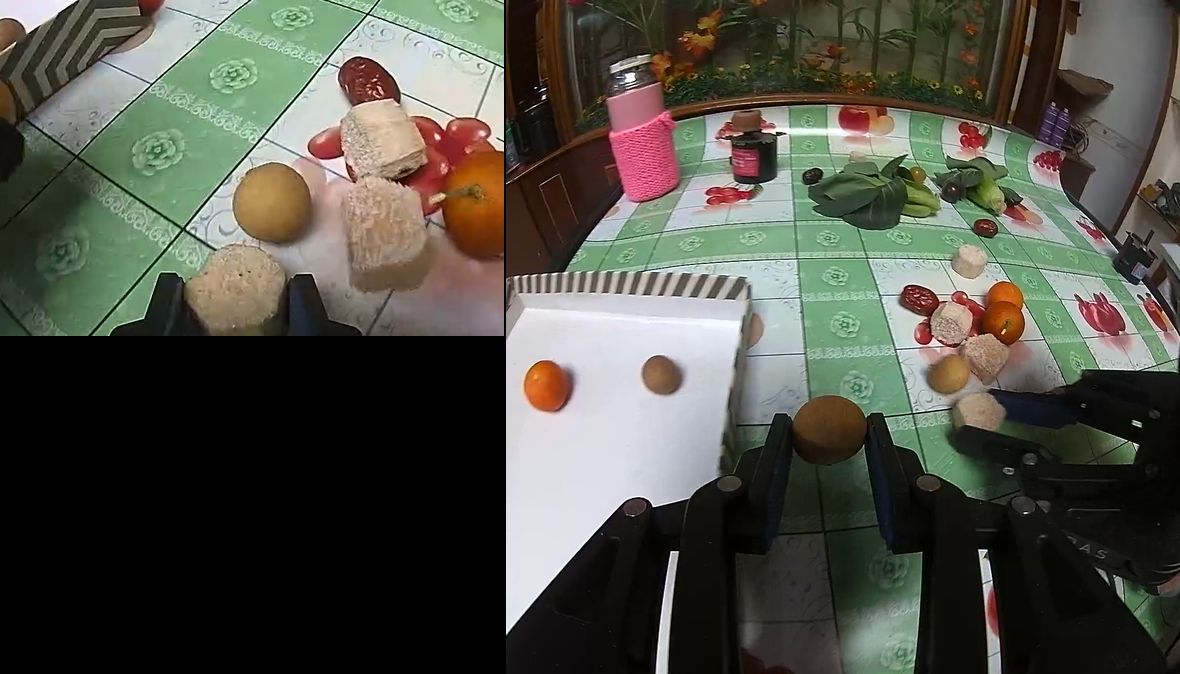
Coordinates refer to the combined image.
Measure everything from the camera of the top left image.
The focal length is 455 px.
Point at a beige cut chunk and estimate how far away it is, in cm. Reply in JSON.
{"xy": [232, 303], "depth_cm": 11.0}
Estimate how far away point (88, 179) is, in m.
0.164
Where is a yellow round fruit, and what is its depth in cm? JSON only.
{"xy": [271, 202], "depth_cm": 12.5}
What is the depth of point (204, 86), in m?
0.187
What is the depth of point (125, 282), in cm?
13.7
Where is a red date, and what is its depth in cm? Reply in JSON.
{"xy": [369, 80], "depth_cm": 15.8}
